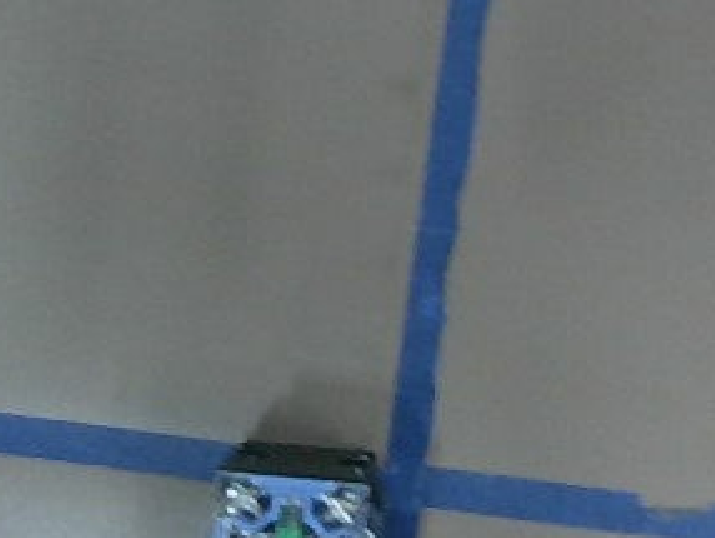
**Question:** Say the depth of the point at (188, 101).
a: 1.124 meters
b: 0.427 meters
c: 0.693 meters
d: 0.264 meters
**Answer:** d: 0.264 meters

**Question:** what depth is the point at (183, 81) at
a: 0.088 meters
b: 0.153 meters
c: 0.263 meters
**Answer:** c: 0.263 meters

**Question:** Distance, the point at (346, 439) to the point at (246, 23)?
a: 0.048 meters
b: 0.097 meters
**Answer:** b: 0.097 meters

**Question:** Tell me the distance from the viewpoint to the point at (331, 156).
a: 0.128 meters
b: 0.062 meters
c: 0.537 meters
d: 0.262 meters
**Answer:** d: 0.262 meters

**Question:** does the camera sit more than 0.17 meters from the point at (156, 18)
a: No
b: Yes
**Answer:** b: Yes

